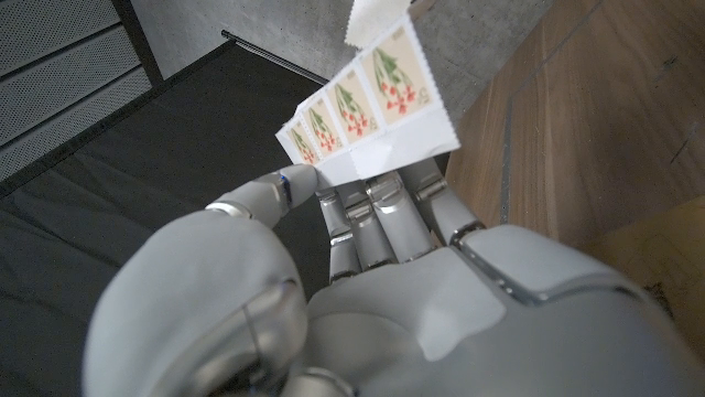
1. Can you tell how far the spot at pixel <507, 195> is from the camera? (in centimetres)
40.2
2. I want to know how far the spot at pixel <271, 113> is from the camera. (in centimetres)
76.9
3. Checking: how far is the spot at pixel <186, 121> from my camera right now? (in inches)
26.5
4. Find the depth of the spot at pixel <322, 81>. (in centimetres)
91.6
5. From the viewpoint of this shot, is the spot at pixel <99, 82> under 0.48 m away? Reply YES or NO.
NO.
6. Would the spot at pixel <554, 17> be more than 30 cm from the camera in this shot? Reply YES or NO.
YES.
